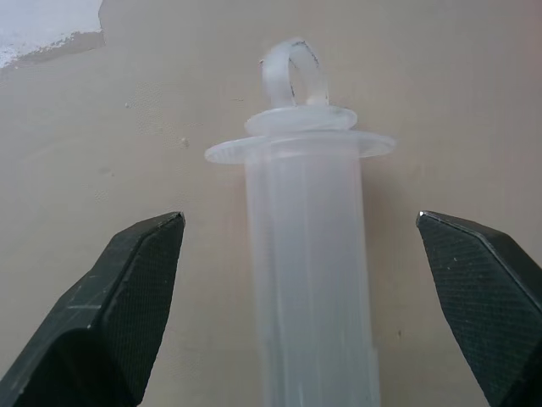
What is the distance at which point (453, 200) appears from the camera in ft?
0.373

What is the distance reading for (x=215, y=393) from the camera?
0.089 meters

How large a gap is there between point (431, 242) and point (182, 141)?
0.292 ft

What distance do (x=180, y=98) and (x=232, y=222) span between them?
0.165ft

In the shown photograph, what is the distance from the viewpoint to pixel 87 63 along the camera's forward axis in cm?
12.4

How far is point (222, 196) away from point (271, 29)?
0.066 metres

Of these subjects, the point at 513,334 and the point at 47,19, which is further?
the point at 47,19

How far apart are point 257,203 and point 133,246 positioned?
0.038 m

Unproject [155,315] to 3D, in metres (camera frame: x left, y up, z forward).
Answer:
(0.026, -0.025, 0.075)

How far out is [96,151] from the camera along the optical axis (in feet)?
0.396

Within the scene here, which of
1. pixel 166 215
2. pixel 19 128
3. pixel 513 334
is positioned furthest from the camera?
pixel 19 128

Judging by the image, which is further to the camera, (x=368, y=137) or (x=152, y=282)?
(x=368, y=137)

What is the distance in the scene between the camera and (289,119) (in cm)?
9.6

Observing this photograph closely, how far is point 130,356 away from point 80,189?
0.077 m

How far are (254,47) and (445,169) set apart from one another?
0.083 meters

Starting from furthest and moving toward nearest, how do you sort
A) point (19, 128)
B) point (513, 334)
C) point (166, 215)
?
point (19, 128), point (166, 215), point (513, 334)

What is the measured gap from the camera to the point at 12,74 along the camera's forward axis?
12.2 centimetres

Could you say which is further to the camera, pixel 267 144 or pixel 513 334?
pixel 267 144

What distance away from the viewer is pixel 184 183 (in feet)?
0.392

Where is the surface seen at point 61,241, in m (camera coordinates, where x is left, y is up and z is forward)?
(0.073, -0.013, 0.115)

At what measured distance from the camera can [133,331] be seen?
65 millimetres

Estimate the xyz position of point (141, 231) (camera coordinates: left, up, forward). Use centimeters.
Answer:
(2.9, -0.6, 7.6)

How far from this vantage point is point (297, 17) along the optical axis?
125 millimetres
